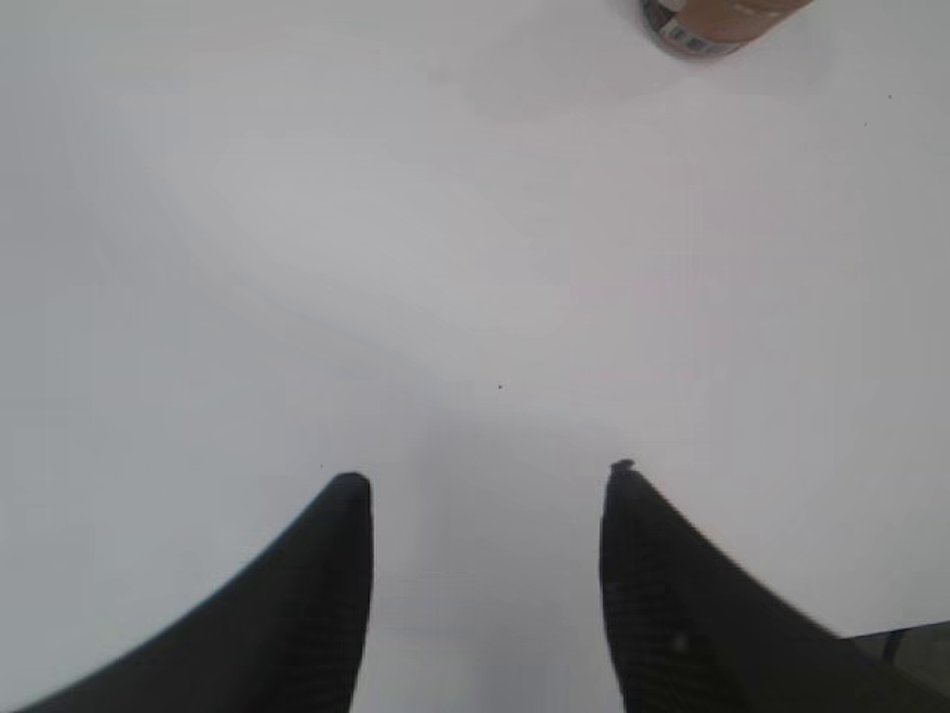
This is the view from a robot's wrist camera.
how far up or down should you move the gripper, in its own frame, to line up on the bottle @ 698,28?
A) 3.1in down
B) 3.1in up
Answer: B) 3.1in up
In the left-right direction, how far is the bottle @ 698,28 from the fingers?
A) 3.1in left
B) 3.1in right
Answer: B) 3.1in right
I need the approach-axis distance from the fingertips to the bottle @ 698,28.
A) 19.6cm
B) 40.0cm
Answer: A) 19.6cm
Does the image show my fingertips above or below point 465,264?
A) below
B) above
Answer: A) below
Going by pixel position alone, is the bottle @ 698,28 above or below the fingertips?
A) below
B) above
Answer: B) above
